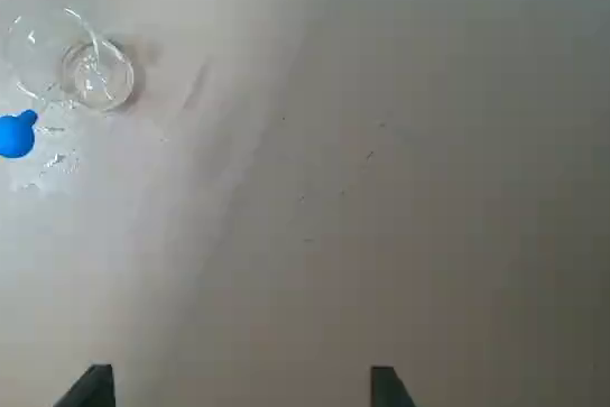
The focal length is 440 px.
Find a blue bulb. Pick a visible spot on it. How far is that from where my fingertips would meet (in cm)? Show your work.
Where the fingertips would meet: at (245, 370), depth ≈ 15.6 cm
Blue bulb: at (10, 132), depth ≈ 34.4 cm
Forward = object depth - fingertip depth = 34.4 - 15.6 = 18.8 cm
Right of the fingertips ≈ -19.8 cm
Down from the fingertips ≈ -12.3 cm
Straight-line distance = √(forward² + right² + down²) = √(18.8² + (-19.8)² + (-12.3)²) = 29.9 cm
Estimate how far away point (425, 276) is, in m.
0.57
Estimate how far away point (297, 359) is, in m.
0.58
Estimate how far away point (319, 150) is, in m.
0.55
